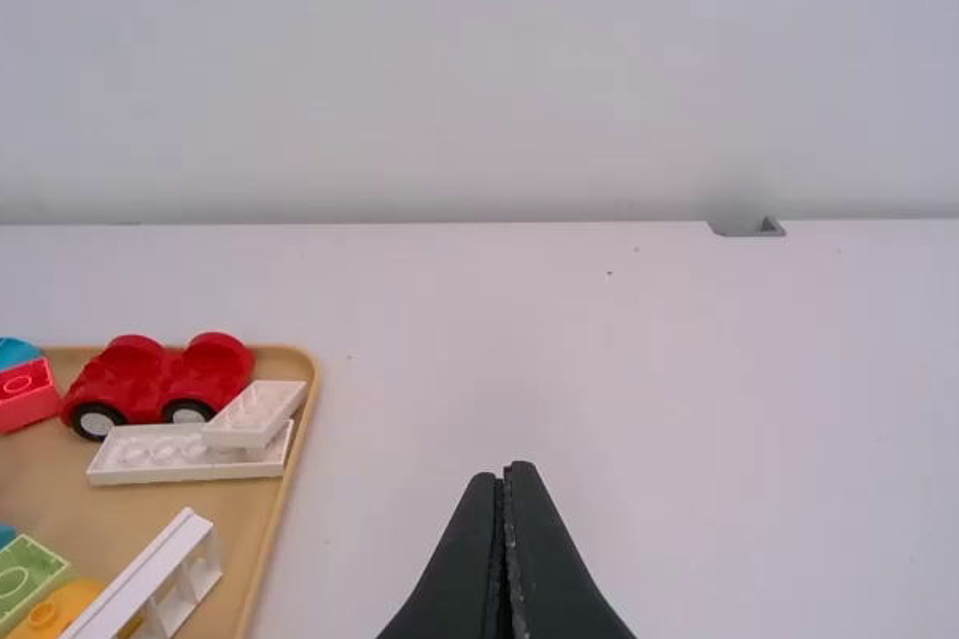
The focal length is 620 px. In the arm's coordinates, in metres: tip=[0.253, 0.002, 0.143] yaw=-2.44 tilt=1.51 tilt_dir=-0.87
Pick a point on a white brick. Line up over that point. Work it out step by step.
White brick: pixel (256, 412)
Where the gripper would land: below the picture
Offset right in the picture ≈ -0.131 m
Offset up in the picture ≈ 0.188 m
Picture right, in the arm's axes = (cos(yaw), sin(yaw)) = (cos(-2.44), sin(-2.44)) = (-0.764, -0.645)
Picture up, in the arm's axes = (-sin(yaw), cos(yaw)) = (0.645, -0.764)
Move = offset right * picture right + offset up * picture up = -0.131 * (-0.764, -0.645) + 0.188 * (0.645, -0.764) = (0.221, -0.059) m
Goal = tip + move = (0.253, 0.002) + (0.221, -0.059) = (0.474, -0.057) m
Distance to move = sqrt(0.221^2 + (-0.059)^2) = 0.229 m
Lined up already (within 0.02 m)? 0.229 >= 0.02, so no
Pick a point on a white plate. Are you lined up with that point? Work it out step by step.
White plate: pixel (161, 453)
Where the gripper would land: below the picture
Offset right in the picture ≈ -0.174 m
Offset up in the picture ≈ 0.165 m
Picture right, in the arm's axes = (cos(yaw), sin(yaw)) = (cos(-2.44), sin(-2.44)) = (-0.764, -0.645)
Picture up, in the arm's axes = (-sin(yaw), cos(yaw)) = (0.645, -0.764)
Move = offset right * picture right + offset up * picture up = -0.174 * (-0.764, -0.645) + 0.165 * (0.645, -0.764) = (0.239, -0.014) m
Goal = tip + move = (0.253, 0.002) + (0.239, -0.014) = (0.492, -0.012) m
Distance to move = sqrt(0.239^2 + (-0.014)^2) = 0.239 m
Lined up (within 0.02 m)? 0.239 >= 0.02, so no
